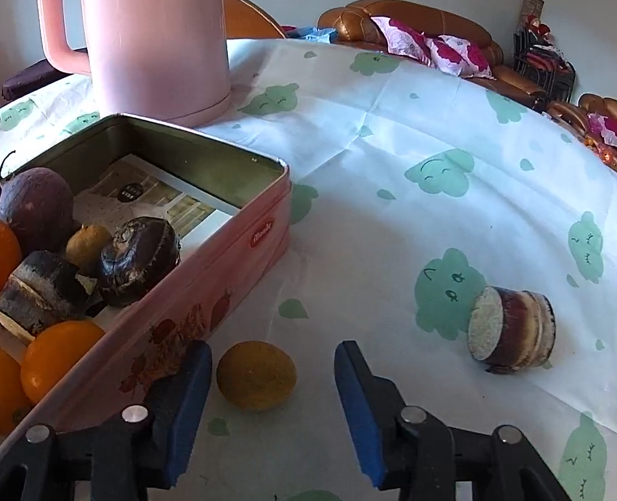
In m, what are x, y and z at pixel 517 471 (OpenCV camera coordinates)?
(0.049, 0.048, 0.053)

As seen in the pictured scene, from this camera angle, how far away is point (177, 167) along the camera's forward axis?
202mm

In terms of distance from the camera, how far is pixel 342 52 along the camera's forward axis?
0.308 m

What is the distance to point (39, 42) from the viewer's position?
133.4 centimetres

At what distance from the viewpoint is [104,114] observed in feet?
0.867

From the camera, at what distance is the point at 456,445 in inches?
2.68

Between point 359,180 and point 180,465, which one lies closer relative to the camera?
point 180,465

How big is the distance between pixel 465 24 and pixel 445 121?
323.3cm

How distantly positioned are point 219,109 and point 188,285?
238 mm

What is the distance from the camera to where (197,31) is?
8.97 inches

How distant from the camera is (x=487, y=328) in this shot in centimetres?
13.5

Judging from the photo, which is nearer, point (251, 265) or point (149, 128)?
point (251, 265)

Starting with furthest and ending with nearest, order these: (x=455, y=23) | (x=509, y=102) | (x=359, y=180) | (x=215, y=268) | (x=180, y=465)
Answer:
(x=455, y=23), (x=509, y=102), (x=359, y=180), (x=215, y=268), (x=180, y=465)

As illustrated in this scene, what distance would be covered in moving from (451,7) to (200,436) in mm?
3640

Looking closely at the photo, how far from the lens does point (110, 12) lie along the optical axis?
7.44 inches

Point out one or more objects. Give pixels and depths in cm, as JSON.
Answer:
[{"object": "tablecloth", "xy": [433, 131], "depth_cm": 26.8}, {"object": "purple round fruit", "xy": [38, 208], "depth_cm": 13.2}, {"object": "pink tin box", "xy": [212, 263], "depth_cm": 11.9}, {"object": "yellow-green fruit", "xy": [256, 376], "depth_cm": 10.7}]

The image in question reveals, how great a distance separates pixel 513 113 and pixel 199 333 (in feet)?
1.013

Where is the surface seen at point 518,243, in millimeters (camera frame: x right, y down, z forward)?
(149, -6, 206)
